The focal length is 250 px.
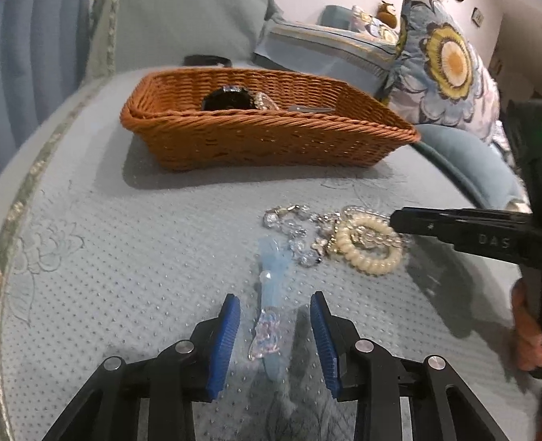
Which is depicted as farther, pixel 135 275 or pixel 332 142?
pixel 332 142

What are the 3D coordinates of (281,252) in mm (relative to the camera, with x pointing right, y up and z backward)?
(7, -20, -156)

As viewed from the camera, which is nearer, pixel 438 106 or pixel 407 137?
pixel 407 137

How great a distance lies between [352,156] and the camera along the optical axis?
24.1cm

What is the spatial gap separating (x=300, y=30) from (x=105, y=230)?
0.953 meters

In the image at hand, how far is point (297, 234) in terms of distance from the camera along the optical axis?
16.9 centimetres

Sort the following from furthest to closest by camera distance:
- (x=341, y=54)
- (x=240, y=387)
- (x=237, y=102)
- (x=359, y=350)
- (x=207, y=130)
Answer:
1. (x=341, y=54)
2. (x=237, y=102)
3. (x=207, y=130)
4. (x=240, y=387)
5. (x=359, y=350)

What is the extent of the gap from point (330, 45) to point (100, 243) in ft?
2.523

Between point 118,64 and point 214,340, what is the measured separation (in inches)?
43.53

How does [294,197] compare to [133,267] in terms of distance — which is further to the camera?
[294,197]

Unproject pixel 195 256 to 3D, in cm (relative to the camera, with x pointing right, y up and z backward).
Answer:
(-4.6, -2.2, -14.3)

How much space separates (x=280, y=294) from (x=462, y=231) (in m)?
0.116

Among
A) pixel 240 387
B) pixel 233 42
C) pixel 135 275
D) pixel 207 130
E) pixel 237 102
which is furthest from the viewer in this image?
pixel 233 42

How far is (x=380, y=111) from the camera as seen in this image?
269 mm

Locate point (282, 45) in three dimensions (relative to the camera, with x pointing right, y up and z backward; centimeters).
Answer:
(4.0, 69.1, -79.1)

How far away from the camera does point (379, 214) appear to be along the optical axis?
203mm

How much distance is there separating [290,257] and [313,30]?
874mm

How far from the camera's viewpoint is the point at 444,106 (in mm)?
394

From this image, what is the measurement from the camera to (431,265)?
0.169 m

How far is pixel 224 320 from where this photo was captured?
0.297 ft

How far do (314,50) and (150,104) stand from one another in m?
0.671

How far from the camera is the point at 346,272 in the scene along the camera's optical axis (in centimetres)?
15.2

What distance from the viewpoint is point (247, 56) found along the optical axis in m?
0.928
